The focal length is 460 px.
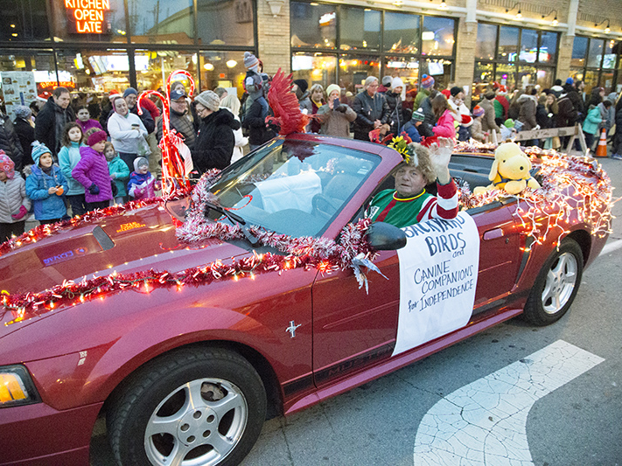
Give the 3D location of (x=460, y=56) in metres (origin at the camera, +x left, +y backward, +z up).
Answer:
(-5.21, -16.23, 6.16)

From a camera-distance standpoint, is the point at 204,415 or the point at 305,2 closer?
the point at 204,415

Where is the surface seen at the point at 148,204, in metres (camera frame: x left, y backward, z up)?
(1.25, -3.53, 0.22)

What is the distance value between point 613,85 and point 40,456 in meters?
28.9

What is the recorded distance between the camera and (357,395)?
3.01 metres

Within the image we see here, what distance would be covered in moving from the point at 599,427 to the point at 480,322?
907 mm

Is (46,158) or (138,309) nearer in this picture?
(138,309)

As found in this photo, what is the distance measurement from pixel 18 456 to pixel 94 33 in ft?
34.4

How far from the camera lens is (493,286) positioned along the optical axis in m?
3.29

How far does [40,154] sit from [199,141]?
1787 millimetres

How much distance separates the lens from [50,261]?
249 cm

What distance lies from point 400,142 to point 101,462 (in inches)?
100

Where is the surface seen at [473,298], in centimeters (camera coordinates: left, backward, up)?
(-110, -316, -45)

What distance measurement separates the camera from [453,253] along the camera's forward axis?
9.61ft

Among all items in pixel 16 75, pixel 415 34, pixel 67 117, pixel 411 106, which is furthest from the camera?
pixel 415 34

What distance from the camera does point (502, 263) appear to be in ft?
10.8

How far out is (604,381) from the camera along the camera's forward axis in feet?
10.5

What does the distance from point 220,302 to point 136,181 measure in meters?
4.19

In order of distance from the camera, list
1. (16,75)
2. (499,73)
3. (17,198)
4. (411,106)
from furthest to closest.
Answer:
(499,73) > (411,106) > (16,75) > (17,198)

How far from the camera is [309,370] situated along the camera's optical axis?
246 centimetres

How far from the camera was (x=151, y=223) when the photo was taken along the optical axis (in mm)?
2963

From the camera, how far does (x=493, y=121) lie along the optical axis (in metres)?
11.5

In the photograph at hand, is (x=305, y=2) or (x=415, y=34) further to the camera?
(x=415, y=34)
